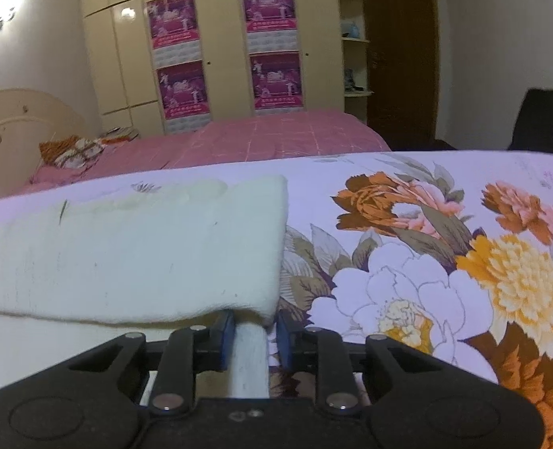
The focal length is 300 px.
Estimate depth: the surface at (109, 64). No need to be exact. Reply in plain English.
Close to 6 ft.
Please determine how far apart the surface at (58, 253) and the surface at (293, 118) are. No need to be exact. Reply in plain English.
approx 6 ft
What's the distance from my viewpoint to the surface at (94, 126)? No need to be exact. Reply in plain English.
Around 7 ft.
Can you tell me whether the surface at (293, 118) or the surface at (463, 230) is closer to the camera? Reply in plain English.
The surface at (463, 230) is closest.
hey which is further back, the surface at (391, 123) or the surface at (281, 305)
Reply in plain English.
The farther one is the surface at (391, 123).
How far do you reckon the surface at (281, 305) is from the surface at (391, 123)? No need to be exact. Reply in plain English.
Roughly 11 ft in a straight line.
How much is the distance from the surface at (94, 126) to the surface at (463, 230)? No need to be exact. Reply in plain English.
Around 9 ft, point to point.
